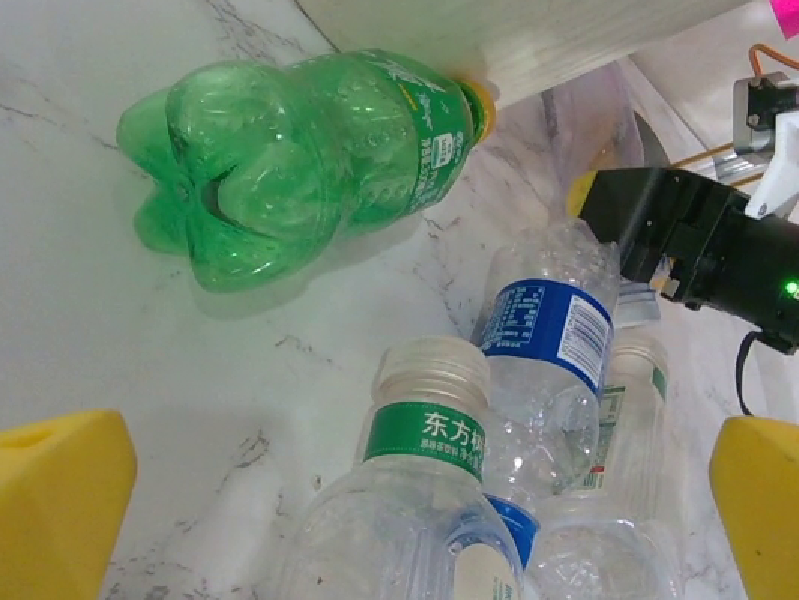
the green bottle at (299, 166) left/right of gripper	left
fingertip plane to the green bottle at (299, 166)	7.1 cm
